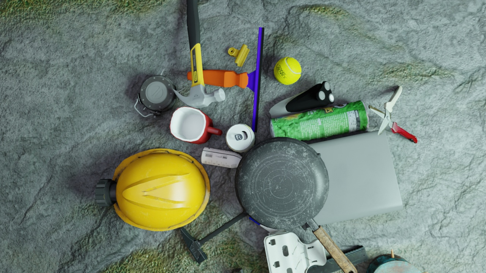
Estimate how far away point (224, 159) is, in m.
0.833
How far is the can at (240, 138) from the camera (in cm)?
81.0
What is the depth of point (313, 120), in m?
0.787
